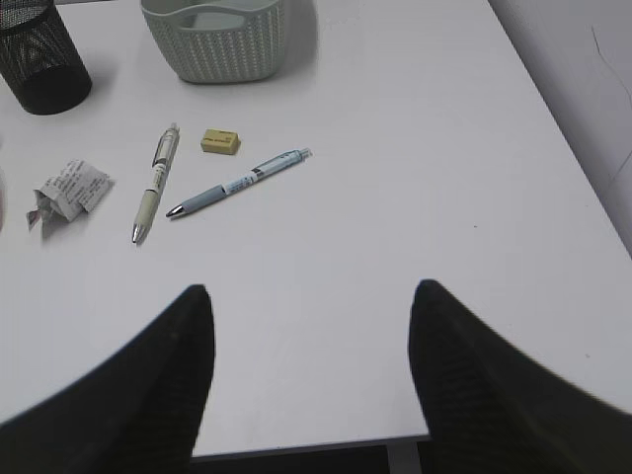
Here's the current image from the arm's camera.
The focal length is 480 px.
Operator: If you push the basket @ [215, 41] toward the centre of the photo, on which side of it are you, right or left? Return JSON.
Robot: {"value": "left"}
Operator: Would it be wrong to say the yellow eraser block @ [215, 142] is in the right half of the picture? Return JSON.
Robot: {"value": "yes"}
Operator: After mirroring the image top-to-bottom, is the white pen @ [163, 158] on the right or left side? Return JSON.
Robot: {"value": "left"}
Operator: Suppose two grippers wait at opposite side edges of the image. Which one, left or right, has the longer reach to the white pen @ [163, 158]? Return JSON.
Robot: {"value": "right"}
